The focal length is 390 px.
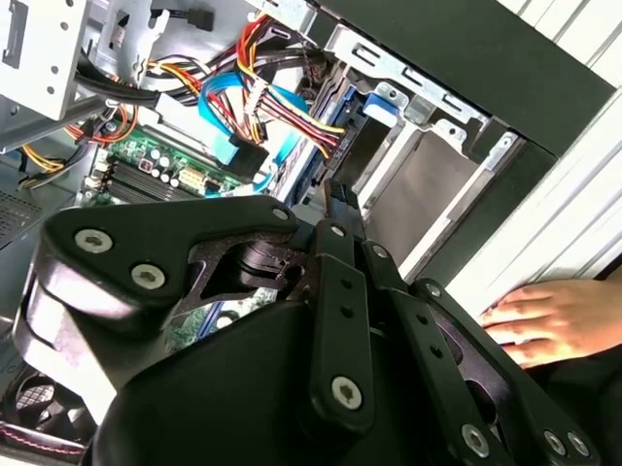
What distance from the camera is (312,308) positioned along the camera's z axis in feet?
0.28

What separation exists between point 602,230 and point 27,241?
547mm

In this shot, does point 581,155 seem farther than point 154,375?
Yes

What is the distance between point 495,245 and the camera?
1.341ft

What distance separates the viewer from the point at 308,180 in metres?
0.21

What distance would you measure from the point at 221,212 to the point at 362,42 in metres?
0.11

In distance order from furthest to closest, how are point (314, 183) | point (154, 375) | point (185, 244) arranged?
point (314, 183) > point (185, 244) > point (154, 375)

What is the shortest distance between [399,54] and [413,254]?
0.342ft

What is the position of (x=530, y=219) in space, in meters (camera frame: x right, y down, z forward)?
(0.227, -0.012, 0.393)

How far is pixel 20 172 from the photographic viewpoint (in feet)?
1.18

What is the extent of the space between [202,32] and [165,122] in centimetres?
8.3

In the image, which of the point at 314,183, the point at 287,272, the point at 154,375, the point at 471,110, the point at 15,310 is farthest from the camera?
the point at 15,310

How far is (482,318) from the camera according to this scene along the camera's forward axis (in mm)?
442

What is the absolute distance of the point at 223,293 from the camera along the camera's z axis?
10.6 centimetres

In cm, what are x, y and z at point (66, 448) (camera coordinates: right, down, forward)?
(-20.5, 18.3, 32.0)

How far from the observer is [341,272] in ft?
0.32

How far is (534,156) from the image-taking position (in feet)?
0.60

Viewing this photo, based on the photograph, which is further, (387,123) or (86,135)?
(86,135)

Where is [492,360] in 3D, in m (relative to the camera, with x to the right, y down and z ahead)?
(0.048, 0.034, 0.101)

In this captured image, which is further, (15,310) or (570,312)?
(570,312)

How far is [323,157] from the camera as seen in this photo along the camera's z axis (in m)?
0.20

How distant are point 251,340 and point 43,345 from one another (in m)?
0.04

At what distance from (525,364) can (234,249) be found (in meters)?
0.42
